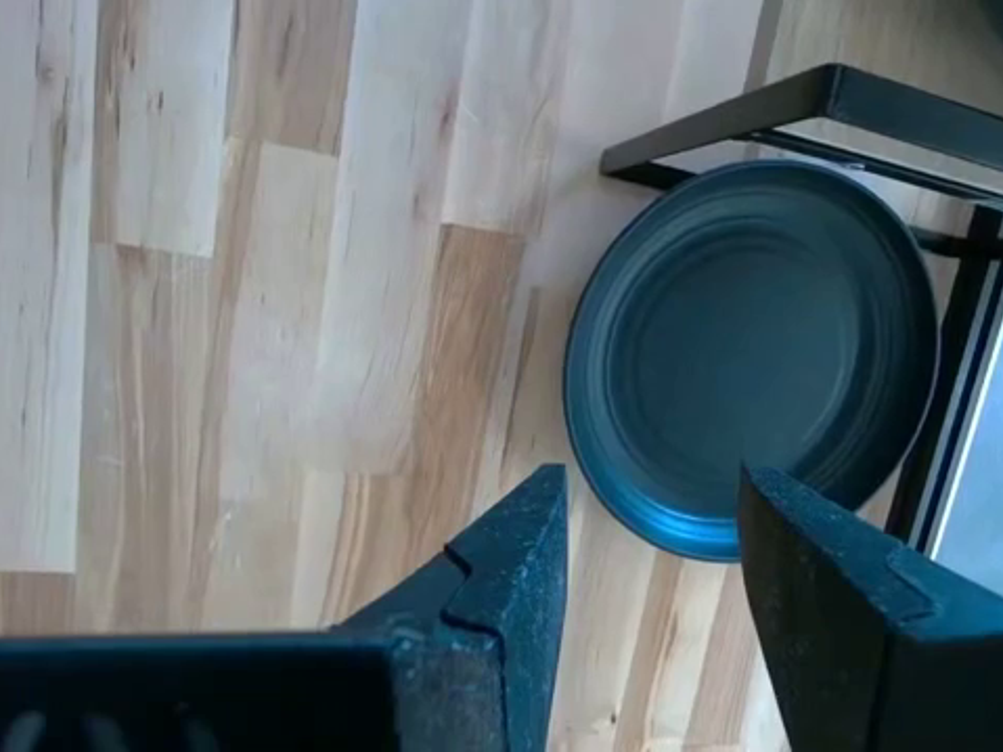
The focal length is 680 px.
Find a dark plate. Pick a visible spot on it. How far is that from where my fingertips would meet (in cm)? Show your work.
Where the fingertips would meet: at (660, 493), depth: about 10.9 cm
Dark plate: at (748, 352), depth: about 34.7 cm
Forward = object depth - fingertip depth = 34.7 - 10.9 = 23.8 cm
Right of the fingertips: about 6.8 cm
Down from the fingertips: about -3.1 cm
Straight-line distance = sqrt(forward^2 + right^2 + down^2) = sqrt(23.8^2 + 6.8^2 + (-3.1)^2) = 24.9 cm
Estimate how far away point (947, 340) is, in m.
0.373
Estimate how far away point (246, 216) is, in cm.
27.6
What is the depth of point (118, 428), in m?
0.282
